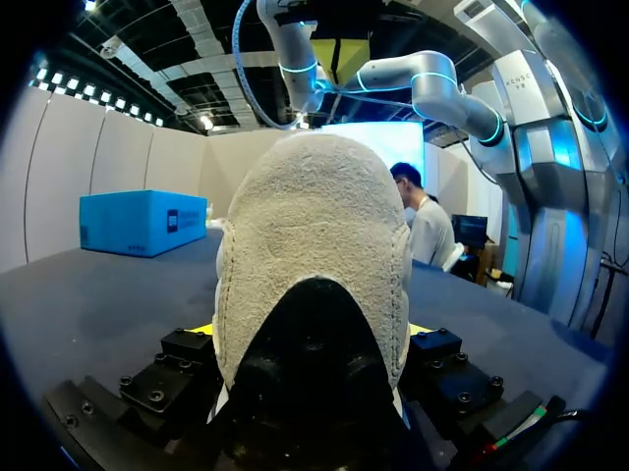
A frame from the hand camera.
Give me the range from the camera to the point at (x=428, y=190). Round it. Answer: 2.1 m
Which of these is closer to the viewer: the point at (x=169, y=156) or the point at (x=240, y=212)? Answer: The point at (x=240, y=212)
Determine the distance from the point at (x=386, y=157) to the point at (x=240, y=212). Round it. Answer: 2.0 m
